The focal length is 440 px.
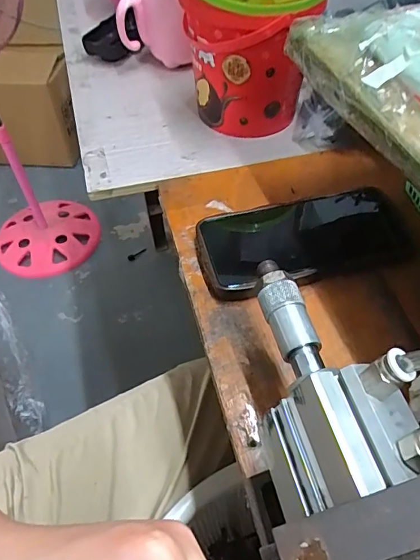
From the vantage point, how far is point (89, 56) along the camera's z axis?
563mm

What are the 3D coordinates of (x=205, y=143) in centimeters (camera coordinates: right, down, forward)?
(-0.5, -14.0, 45.5)

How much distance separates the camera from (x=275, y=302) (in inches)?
9.51

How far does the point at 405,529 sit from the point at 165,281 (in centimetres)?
112.6

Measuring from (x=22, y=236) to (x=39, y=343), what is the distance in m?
0.363

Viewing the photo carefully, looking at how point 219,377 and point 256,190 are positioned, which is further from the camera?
point 256,190

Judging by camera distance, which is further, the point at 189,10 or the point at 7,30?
the point at 7,30

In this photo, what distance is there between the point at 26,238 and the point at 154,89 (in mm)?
938

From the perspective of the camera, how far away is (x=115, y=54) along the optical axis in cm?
55.2

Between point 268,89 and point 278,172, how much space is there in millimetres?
79

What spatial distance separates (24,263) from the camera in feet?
4.256

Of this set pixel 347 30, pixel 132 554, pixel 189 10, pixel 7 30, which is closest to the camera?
pixel 132 554

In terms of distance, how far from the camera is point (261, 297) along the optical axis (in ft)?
0.810

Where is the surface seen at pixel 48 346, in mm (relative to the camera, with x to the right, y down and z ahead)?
(-412, 171, 1144)

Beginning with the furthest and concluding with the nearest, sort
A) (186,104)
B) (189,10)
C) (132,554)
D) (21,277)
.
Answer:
(21,277)
(186,104)
(189,10)
(132,554)

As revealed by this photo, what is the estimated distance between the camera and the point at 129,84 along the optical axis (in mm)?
528

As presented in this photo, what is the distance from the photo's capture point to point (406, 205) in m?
0.391

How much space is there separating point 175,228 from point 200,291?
7.0 centimetres

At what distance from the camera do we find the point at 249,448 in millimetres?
263

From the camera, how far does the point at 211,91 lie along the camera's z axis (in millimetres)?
429

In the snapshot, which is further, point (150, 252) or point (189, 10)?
point (150, 252)

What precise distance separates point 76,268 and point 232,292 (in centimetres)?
103.2

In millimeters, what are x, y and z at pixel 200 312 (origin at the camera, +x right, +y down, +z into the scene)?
(-7, 24, 326)
